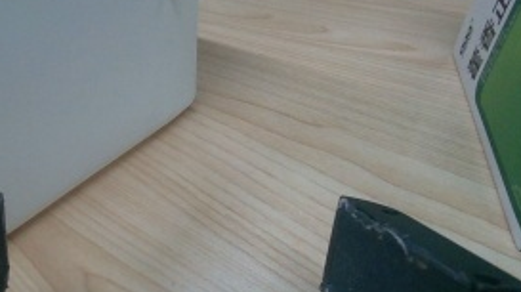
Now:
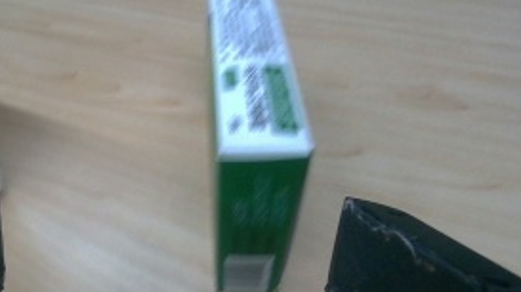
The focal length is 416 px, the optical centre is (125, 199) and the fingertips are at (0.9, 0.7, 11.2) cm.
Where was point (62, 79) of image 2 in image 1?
[253, 18]
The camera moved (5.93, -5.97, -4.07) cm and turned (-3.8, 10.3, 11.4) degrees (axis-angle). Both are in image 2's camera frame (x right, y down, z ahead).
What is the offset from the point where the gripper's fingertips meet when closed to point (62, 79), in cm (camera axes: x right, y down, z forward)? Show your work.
Match in image 1: (253, 18)
Lens distortion: small
Corrected for the turn = (253, 18) rotated by (3.8, -10.3, -11.4) degrees = (137, -24)
Parallax in y = -24 - 79 = -103 px
Pixels from centre = -24 - 199 = -223 px
Depth = (focal length * move down - pixels from centre * move ahead) / parallax = (416 * (-5.97) - (-223) * (-4.07)) / (-103) = (-2483.52 - 907.61) / (-103) = -3391.13 / (-103) = 32.9 cm
Right of the camera = (x - centre x) * depth / focal length = (62 - 125) * 32.9 / 416 = -5.0 cm
Down from the camera = (y - centre y) * depth / focal length = (79 - 199) * 32.9 / 416 = -9.5 cm
From the fingertips = (right, down, depth) - fingertips = (-5.0, -9.5, 32.9) - (0.9, 0.7, 11.2) = (-5.9, -10.2, 21.7) cm
Would the fingertips close on that exact spot? no
